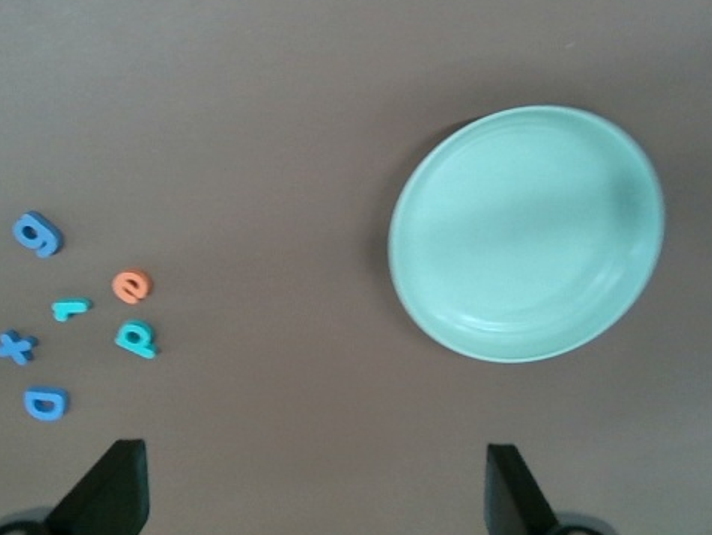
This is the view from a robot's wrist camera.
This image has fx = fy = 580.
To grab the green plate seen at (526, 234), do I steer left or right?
Right
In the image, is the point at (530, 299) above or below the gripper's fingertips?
Above
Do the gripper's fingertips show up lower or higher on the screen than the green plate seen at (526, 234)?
Lower
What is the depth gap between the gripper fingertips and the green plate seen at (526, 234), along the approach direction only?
11.1 inches
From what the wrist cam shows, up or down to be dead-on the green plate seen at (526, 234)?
Up
